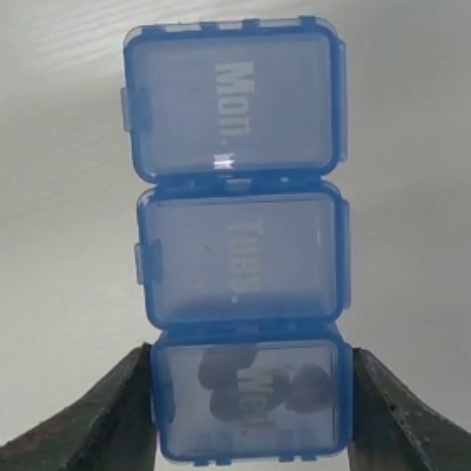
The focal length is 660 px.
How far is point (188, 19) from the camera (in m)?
0.333
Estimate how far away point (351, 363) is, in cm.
13.4
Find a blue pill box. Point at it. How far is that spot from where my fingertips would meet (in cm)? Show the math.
Where the fingertips would meet: pixel (256, 365), depth ≈ 14.9 cm
Blue pill box: pixel (242, 100), depth ≈ 11.9 cm
Ahead = object depth − fingertip depth = 11.9 − 14.9 = -3.0 cm
Right of the fingertips ≈ -0.2 cm
Down from the fingertips ≈ -5.2 cm
Straight-line distance = √(ahead² + right² + down²) = √((-3.0)² + (-0.2)² + (-5.2)²) = 6.0 cm
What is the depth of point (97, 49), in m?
0.337
